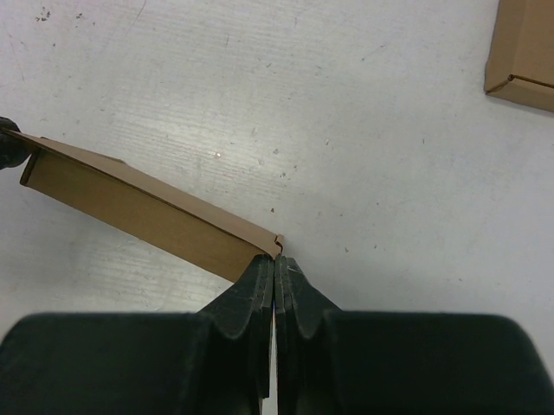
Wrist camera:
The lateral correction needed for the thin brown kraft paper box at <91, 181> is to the left.
